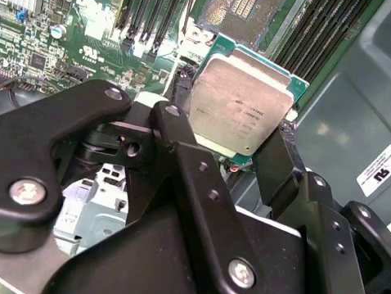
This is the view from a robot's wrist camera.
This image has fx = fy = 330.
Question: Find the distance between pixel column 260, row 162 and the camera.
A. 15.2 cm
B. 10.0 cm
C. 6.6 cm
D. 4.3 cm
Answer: A.

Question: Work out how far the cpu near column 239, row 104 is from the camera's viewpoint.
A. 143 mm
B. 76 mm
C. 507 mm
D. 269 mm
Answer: A.

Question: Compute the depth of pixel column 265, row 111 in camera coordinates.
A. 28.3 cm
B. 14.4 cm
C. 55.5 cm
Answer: B.

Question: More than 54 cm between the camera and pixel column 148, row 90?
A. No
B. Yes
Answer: A.

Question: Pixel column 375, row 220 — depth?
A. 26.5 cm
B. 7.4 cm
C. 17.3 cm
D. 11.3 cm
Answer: D.

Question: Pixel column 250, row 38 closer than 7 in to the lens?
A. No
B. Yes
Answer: A.

